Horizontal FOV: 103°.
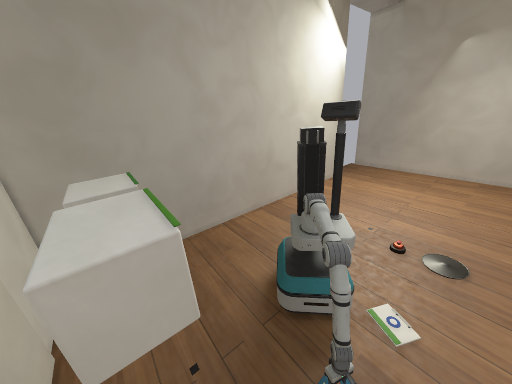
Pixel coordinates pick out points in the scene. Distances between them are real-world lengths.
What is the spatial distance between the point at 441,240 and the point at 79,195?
2.519m

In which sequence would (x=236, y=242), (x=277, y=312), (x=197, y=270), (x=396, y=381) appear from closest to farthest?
(x=396, y=381), (x=277, y=312), (x=197, y=270), (x=236, y=242)

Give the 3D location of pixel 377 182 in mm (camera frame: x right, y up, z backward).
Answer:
(1922, 150, -3242)

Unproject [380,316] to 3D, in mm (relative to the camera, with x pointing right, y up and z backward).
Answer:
(736, -736, -1212)

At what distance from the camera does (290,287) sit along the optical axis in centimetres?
118.6

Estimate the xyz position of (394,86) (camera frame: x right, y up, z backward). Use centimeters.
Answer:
(230.1, 175.3, -340.5)

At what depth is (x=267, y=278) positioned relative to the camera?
1.556 meters

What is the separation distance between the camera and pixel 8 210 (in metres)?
1.243

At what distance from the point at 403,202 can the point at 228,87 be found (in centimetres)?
246.3

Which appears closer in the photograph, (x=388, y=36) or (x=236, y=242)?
(x=236, y=242)

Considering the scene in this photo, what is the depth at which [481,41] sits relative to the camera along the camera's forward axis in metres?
2.577

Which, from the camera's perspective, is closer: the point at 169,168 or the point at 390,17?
the point at 169,168

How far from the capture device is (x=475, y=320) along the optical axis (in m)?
1.158

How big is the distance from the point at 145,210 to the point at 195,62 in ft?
6.025

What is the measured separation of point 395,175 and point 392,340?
3.102m

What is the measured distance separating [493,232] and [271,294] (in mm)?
2144

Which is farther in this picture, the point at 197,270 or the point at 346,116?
the point at 197,270

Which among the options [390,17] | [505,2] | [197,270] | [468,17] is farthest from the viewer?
[390,17]

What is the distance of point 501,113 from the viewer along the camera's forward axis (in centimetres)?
261.2

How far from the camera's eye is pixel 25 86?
1238 mm

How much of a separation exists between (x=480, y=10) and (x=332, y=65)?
1.775 meters

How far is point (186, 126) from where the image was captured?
1875 mm

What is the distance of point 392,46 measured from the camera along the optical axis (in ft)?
10.761
